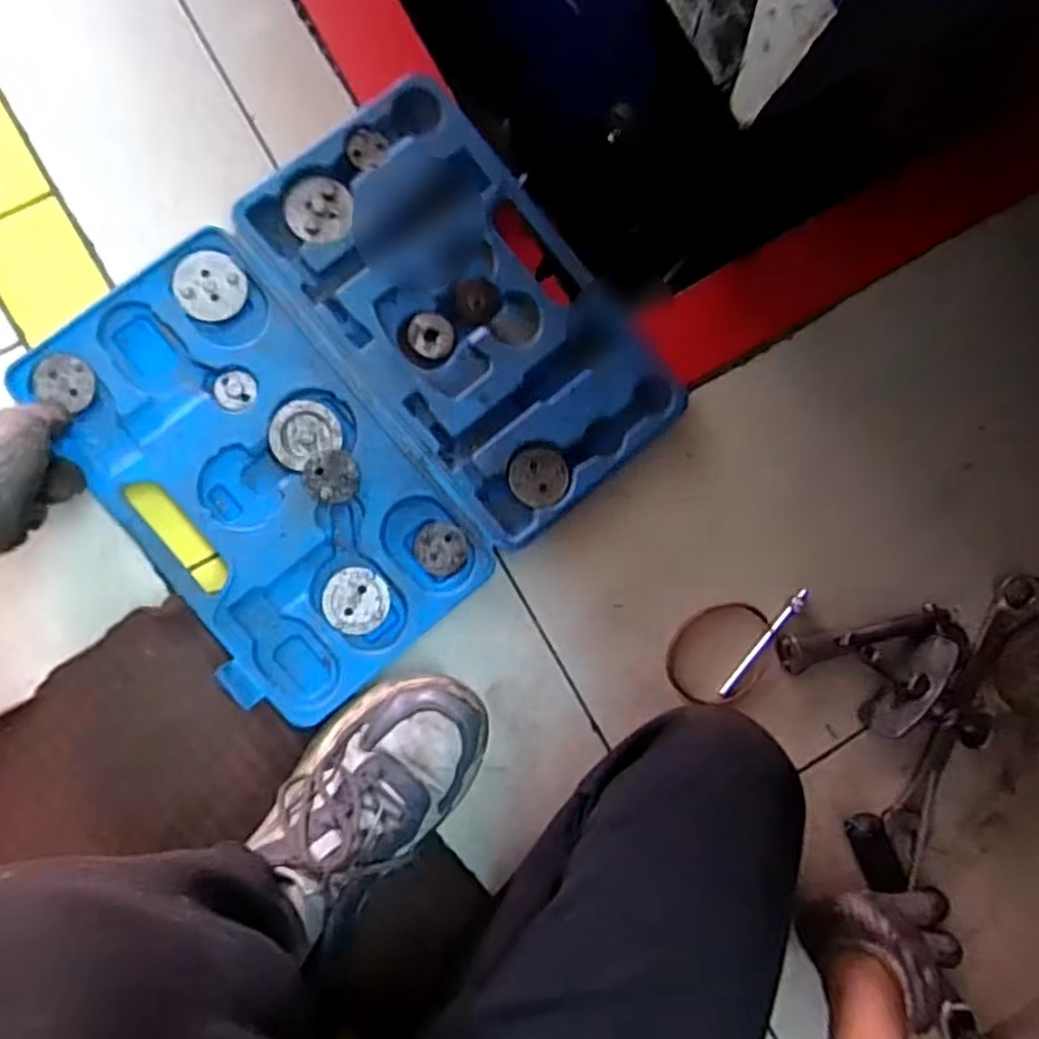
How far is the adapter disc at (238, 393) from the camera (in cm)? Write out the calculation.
Endpoints: (212, 390), (258, 390)
Actual span ≈ 3.5 cm
Apparent span = 258 − 212 = 46 px
Focal length ≈ 720 px
Distance = focal length × actual span ÷ apparent span = 720 × 3.5 ÷ 46 = 54.8 cm
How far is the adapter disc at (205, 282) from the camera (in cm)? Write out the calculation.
Endpoints: (171, 286), (249, 286)
Actual span ≈ 5.9 cm
Apparent span = 249 − 171 = 78 px
Distance = focal length × actual span ÷ apparent span = 720 × 5.9 ÷ 78 = 54.5 cm
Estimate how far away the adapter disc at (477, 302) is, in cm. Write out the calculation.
Endpoints: (477, 277), (477, 326)
Actual span ≈ 3.9 cm
Apparent span = 326 − 277 = 49 px
Distance = focal length × actual span ÷ apparent span = 720 × 3.9 ÷ 49 = 57.3 cm
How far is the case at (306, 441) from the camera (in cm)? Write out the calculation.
Endpoints: (146, 559), (566, 244)
Actual span ≈ 40.0 cm
Apparent span = √((566 − 146)² + (559 − 244)²) = 525 px
Distance = focal length × actual span ÷ apparent span = 720 × 40.0 ÷ 525 = 54.9 cm
